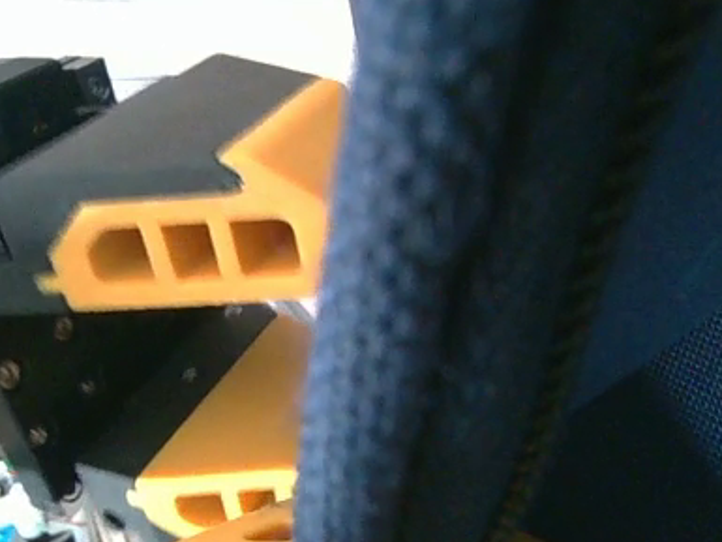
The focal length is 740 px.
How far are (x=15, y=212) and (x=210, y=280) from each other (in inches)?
1.23

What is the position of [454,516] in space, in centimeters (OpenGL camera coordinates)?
(0.7, -1.9, -5.7)

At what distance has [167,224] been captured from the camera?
101 mm

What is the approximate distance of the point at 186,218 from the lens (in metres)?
0.100

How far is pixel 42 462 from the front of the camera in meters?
0.134

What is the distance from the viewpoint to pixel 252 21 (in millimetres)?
488

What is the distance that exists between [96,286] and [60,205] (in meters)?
0.013

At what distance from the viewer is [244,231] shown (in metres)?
0.101

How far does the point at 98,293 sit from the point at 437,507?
0.067 meters

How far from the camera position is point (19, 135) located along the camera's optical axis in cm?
13.8

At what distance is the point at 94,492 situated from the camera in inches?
5.45

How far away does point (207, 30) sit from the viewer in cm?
56.5

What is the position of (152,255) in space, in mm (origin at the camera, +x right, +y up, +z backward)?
(-29, 2, -101)

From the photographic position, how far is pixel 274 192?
95 mm

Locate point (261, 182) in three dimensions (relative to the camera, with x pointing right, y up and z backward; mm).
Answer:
(-13, 12, -96)
